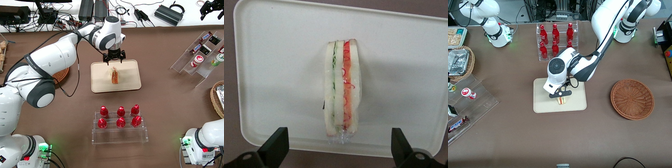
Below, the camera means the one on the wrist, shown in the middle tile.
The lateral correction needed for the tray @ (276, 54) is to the left.
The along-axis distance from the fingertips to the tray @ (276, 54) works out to 14.2 cm.
